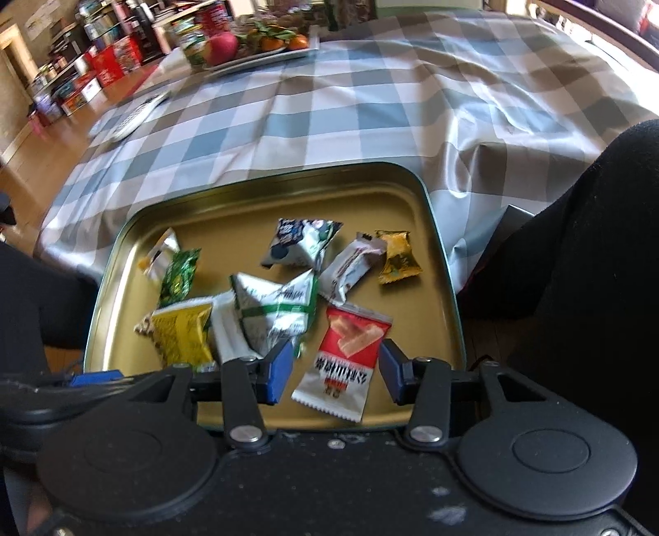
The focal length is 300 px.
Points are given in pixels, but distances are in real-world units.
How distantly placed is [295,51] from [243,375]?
0.626 metres

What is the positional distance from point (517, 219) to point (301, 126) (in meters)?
0.287

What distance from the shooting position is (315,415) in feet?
0.634

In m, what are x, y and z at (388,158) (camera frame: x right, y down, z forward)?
(0.054, -0.121, 0.315)

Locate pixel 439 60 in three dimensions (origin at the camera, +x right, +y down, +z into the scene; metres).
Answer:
(0.180, -0.374, 0.432)

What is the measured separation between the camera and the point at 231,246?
0.893 ft

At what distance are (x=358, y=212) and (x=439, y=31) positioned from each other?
0.528m

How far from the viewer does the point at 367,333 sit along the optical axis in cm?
21.1

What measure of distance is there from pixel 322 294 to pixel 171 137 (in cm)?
41.0

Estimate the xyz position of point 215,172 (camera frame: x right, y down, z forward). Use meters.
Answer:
(-0.154, -0.122, 0.350)

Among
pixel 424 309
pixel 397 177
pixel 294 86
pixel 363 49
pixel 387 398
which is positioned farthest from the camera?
pixel 363 49

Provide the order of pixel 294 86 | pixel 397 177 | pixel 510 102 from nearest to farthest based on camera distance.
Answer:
pixel 397 177 → pixel 510 102 → pixel 294 86

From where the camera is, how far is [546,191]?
0.989 ft

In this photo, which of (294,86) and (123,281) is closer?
(123,281)

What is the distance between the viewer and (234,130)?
0.397 m

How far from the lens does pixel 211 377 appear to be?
8.4cm

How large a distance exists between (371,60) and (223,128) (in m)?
0.298

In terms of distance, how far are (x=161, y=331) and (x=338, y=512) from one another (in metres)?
0.204

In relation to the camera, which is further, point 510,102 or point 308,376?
point 510,102

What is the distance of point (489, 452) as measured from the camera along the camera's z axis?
0.046 meters

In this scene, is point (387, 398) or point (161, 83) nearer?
point (387, 398)

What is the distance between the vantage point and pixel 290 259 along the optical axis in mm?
237

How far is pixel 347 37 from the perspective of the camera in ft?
1.755
